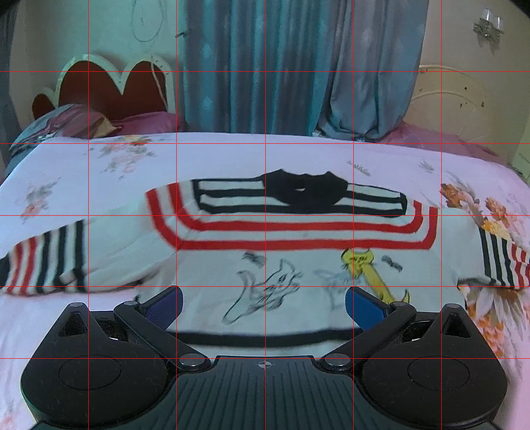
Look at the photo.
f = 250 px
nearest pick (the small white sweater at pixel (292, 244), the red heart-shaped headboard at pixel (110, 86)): small white sweater
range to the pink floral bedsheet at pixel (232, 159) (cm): 49.5
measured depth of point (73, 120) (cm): 101.4
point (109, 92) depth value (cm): 130.0
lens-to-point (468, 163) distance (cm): 58.0
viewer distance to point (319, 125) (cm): 148.3
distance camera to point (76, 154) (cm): 48.8
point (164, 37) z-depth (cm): 113.4
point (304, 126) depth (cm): 154.5
